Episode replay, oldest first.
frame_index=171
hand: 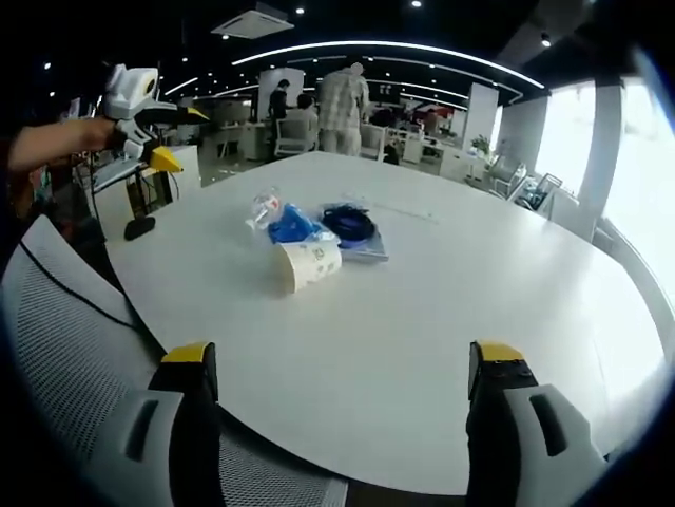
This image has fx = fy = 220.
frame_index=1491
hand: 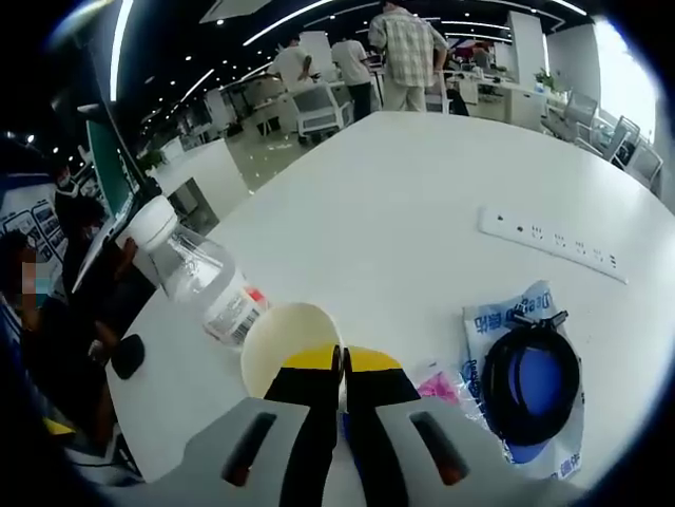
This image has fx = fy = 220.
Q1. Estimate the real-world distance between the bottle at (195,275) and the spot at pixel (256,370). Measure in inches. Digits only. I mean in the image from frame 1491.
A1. 2.8

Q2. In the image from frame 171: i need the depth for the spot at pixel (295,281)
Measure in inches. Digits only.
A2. 11.0

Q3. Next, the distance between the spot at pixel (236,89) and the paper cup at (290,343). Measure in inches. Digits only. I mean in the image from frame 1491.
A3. 245.9

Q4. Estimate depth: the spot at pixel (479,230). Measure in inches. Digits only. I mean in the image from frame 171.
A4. 21.4

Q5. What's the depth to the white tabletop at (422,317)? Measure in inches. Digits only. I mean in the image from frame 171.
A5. 11.3

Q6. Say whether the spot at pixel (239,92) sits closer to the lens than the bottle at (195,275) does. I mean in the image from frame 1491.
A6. no

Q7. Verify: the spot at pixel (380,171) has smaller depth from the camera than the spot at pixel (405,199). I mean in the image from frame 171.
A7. no

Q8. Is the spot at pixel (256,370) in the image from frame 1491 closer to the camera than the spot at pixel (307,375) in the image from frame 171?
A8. yes

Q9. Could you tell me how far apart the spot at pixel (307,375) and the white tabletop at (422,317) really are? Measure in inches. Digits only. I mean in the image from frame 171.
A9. 6.8

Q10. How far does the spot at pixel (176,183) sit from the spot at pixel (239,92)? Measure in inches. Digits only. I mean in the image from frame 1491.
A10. 185.2

